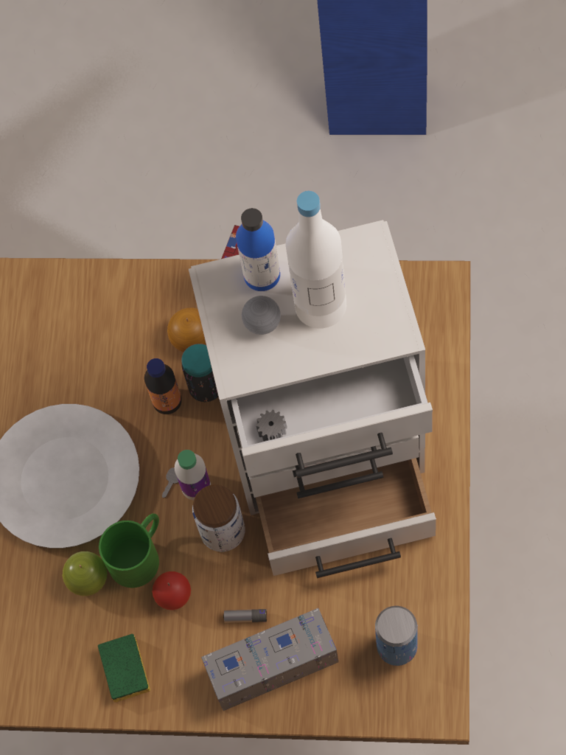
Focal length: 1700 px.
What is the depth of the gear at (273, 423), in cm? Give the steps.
Real span ≈ 4.4 cm
Edges: (256, 428), (285, 421)
Span in the image = √((285 − 256)² + (428 − 421)²) = 30 px
Distance = focal length × real span ÷ span in the image = 1700 × 4.4 ÷ 30 = 249.3 cm
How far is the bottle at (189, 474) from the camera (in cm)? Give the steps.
Real span ≈ 4.9 cm
Edges: (178, 478), (206, 469)
Span in the image = √((206 − 178)² + (478 − 469)²) = 29 px
Distance = focal length × real span ÷ span in the image = 1700 × 4.9 ÷ 29 = 287.2 cm
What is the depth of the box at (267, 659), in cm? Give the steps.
Real span ≈ 20.2 cm
Edges: (212, 683), (329, 634)
Span in the image = √((329 − 212)² + (683 − 634)²) = 127 px
Distance = focal length × real span ÷ span in the image = 1700 × 20.2 ÷ 127 = 270.4 cm
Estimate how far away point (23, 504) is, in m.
2.92
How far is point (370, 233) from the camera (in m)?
2.54
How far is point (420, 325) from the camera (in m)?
3.01
